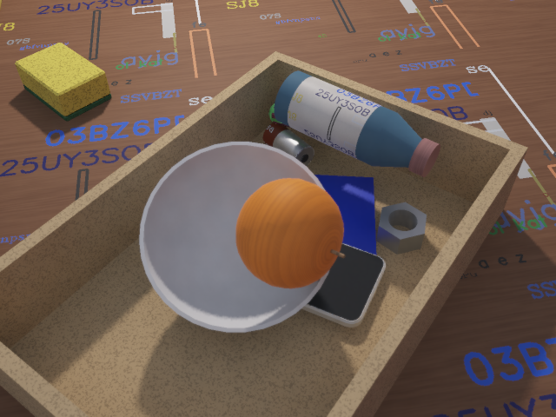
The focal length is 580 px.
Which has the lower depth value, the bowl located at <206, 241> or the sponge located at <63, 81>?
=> The bowl
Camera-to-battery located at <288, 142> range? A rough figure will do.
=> Approximately 56 cm
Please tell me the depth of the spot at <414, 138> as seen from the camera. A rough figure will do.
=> Approximately 47 cm
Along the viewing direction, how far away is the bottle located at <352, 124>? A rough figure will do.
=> Approximately 48 cm
